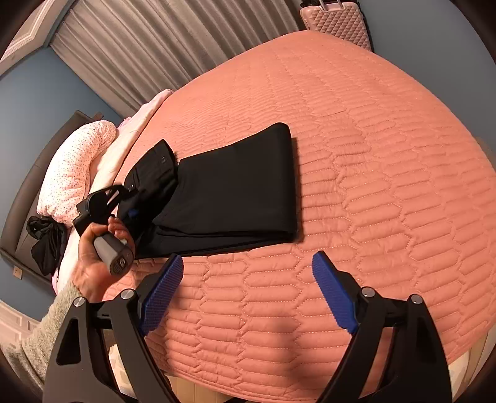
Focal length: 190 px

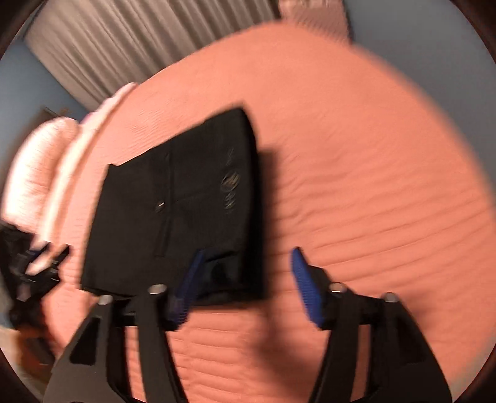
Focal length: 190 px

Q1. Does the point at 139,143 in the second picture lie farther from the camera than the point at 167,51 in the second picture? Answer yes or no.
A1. no

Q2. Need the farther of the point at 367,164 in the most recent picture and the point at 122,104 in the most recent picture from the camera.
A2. The point at 122,104 in the most recent picture lies farther out.

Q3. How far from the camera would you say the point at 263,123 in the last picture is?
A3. The depth is 14.1 inches.

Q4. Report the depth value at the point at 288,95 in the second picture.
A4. Maybe 15.1 inches.

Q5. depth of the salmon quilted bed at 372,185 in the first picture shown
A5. It's 8.0 inches away.

